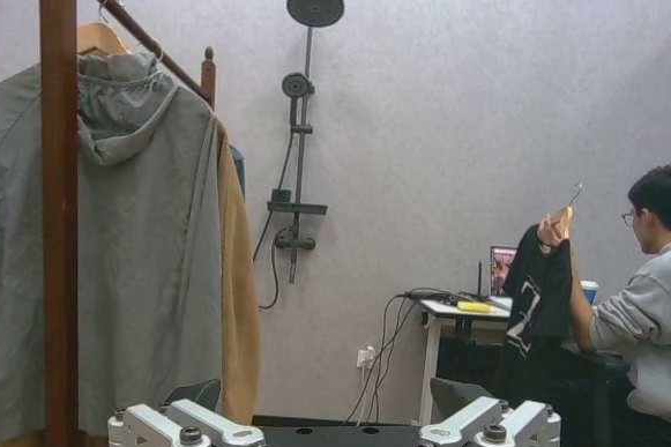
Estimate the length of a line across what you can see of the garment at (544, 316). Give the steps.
Physical size ≈ 15.3 cm
Opposite edges: (511, 312), (569, 319)
Size in the image = √((569 − 511)² + (319 − 312)²) = 58 px
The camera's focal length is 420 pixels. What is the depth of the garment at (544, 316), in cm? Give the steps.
Distance from the camera = focal length × physical size / size in the image = 420 × 15.3 / 58 = 110.8 cm
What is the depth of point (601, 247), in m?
1.986
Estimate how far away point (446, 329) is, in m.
1.775
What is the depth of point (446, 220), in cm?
196.1
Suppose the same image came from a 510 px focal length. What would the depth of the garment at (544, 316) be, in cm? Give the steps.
Distance from the camera = focal length × physical size / size in the image = 510 × 15.3 / 58 = 134.5 cm
